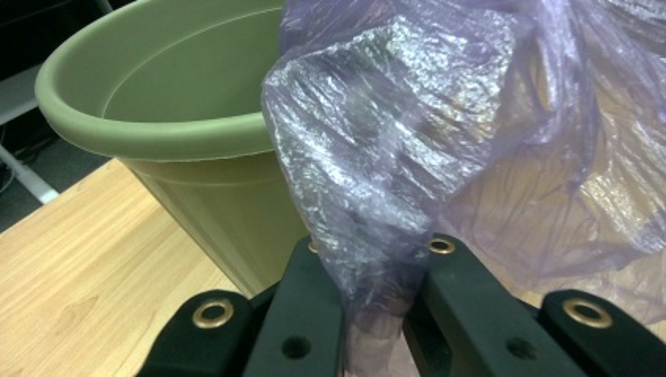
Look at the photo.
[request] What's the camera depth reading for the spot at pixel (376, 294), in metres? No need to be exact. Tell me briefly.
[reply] About 0.08 m from the camera.
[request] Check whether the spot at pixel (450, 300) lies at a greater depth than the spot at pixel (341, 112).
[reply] no
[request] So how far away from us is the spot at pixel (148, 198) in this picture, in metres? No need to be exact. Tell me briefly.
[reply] Roughly 0.38 m.
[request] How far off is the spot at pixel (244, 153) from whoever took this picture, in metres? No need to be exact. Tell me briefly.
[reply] 0.10 m.
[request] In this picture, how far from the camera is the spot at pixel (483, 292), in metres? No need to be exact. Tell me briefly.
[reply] Maybe 0.06 m.
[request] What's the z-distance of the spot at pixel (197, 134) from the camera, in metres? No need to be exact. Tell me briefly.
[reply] Close to 0.10 m.
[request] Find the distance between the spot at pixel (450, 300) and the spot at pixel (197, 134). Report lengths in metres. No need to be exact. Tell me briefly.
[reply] About 0.08 m, straight-line.
